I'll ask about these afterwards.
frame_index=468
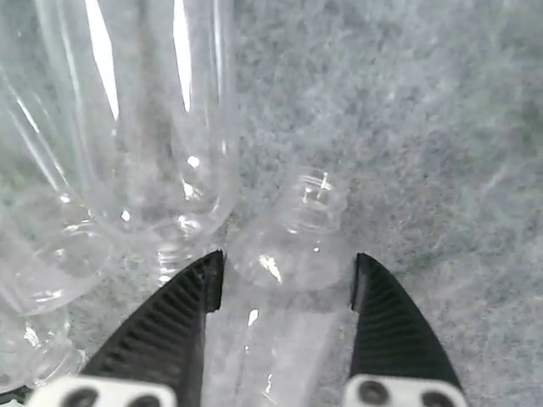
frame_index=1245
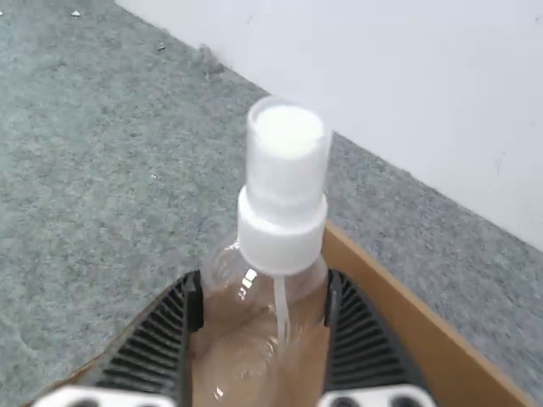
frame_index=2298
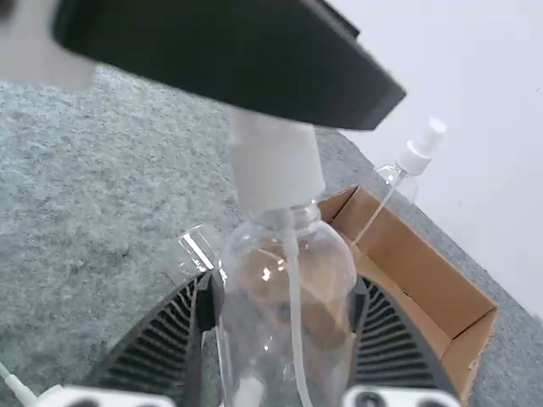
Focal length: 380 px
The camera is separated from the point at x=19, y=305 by 205 millimeters.
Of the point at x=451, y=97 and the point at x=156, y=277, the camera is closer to the point at x=156, y=277.
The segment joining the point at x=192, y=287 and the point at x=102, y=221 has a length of 176 millimeters.
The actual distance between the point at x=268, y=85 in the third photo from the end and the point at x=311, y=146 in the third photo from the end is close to 23 millimeters.
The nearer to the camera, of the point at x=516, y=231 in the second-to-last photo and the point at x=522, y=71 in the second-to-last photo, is the point at x=522, y=71 in the second-to-last photo.
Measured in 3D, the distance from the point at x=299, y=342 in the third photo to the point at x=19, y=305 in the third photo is 174 millimeters.
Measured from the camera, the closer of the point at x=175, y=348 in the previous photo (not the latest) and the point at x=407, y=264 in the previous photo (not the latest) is the point at x=175, y=348 in the previous photo (not the latest).
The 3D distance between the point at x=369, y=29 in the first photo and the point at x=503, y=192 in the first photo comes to 70 millimeters.
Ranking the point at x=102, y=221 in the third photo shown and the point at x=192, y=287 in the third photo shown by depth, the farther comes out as the point at x=102, y=221 in the third photo shown.
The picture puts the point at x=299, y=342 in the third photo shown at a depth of 110 millimeters.
